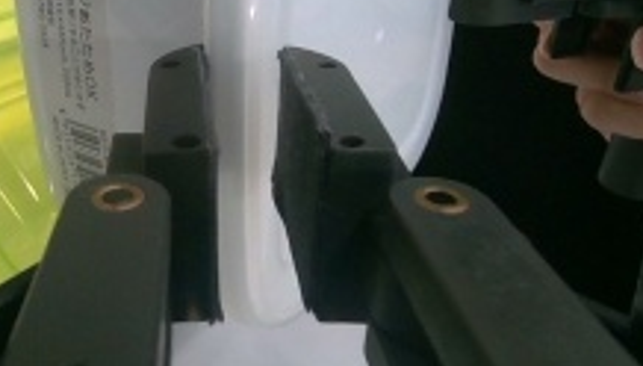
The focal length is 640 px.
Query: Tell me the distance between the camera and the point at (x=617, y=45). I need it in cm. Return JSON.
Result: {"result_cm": 25.8}
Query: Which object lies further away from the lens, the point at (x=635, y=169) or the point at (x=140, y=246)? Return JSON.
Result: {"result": "point at (x=635, y=169)"}
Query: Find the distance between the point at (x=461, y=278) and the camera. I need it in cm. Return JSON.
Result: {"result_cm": 6.5}
